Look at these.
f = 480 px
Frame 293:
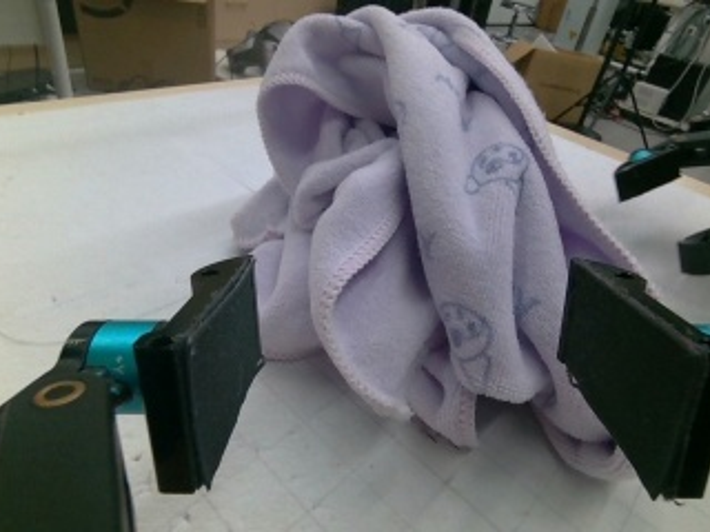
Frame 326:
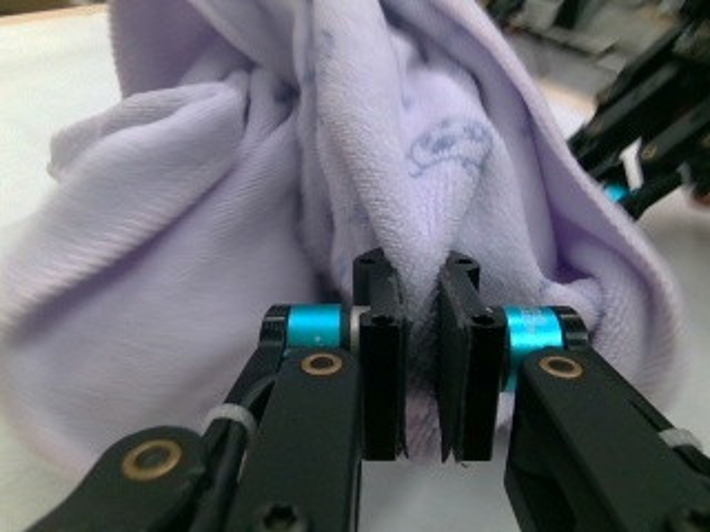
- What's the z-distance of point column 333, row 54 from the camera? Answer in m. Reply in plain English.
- The range from the camera to point column 333, row 54 is 0.104 meters.
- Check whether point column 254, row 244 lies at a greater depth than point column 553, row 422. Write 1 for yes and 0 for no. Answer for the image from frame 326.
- 1
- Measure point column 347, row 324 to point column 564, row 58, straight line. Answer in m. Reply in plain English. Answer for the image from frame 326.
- The Euclidean distance from point column 347, row 324 to point column 564, row 58 measures 3.264 meters.
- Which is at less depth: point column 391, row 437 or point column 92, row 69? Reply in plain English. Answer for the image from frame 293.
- Measured from the camera, the closer of point column 391, row 437 and point column 92, row 69 is point column 391, row 437.
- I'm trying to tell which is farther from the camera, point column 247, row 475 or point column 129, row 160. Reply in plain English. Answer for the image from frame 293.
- Depth comparison of point column 247, row 475 and point column 129, row 160: the farther is point column 129, row 160.
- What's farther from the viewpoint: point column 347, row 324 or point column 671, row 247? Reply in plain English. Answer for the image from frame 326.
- Of point column 347, row 324 and point column 671, row 247, the camera is farther from point column 671, row 247.
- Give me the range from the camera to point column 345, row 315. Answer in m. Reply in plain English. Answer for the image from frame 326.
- Point column 345, row 315 lies at roughly 0.085 meters from the camera.
